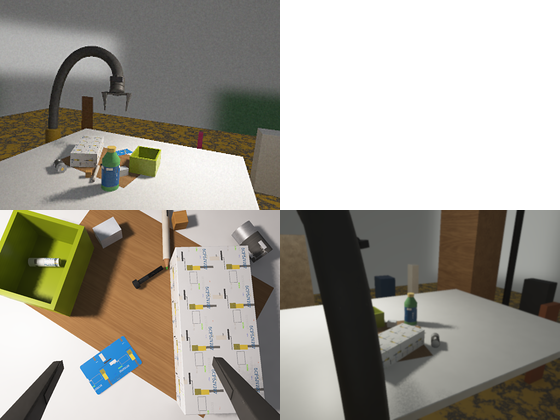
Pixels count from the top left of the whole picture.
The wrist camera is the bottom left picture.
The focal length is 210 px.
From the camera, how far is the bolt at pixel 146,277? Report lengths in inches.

The depth is 13.4 in.

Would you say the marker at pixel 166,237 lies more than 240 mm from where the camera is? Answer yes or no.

yes

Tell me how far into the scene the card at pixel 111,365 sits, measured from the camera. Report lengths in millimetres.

Maybe 330 mm.

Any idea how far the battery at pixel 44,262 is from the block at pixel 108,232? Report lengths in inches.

The distance is about 4.5 in.

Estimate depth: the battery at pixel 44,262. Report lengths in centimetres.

Somewhere near 33.6 cm.

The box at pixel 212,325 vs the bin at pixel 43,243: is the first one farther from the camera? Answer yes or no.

no

